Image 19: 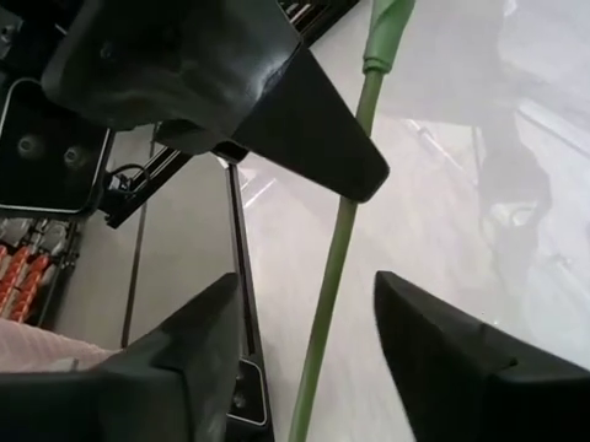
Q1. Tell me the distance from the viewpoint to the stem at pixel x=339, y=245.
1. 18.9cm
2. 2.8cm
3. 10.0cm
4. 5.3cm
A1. 3. 10.0cm

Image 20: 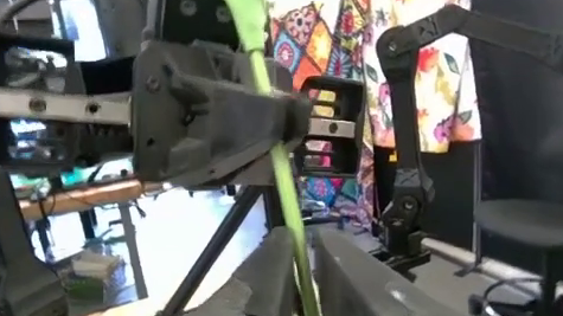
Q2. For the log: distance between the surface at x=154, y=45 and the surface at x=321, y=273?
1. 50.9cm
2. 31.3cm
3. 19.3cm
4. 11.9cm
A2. 4. 11.9cm

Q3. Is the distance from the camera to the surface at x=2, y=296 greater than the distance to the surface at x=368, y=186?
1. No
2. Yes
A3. 1. No

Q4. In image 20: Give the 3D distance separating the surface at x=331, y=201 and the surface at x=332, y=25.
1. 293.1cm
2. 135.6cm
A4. 2. 135.6cm

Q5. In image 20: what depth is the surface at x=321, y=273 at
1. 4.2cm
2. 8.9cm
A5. 2. 8.9cm

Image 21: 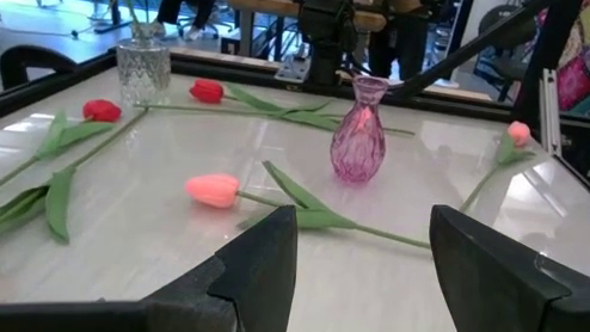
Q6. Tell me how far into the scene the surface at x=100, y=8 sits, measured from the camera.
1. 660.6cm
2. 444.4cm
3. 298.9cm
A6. 2. 444.4cm

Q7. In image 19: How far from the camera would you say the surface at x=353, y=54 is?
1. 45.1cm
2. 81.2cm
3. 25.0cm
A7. 1. 45.1cm

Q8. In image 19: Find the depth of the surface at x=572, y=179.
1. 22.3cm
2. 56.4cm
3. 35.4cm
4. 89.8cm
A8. 1. 22.3cm

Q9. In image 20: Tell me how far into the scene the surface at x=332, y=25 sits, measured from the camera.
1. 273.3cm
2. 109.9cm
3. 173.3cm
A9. 1. 273.3cm

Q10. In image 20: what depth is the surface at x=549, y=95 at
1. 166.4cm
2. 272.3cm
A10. 1. 166.4cm

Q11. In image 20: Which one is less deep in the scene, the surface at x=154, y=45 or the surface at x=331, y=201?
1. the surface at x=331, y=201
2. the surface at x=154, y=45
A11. 2. the surface at x=154, y=45

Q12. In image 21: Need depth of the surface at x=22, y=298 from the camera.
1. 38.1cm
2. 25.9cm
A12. 2. 25.9cm

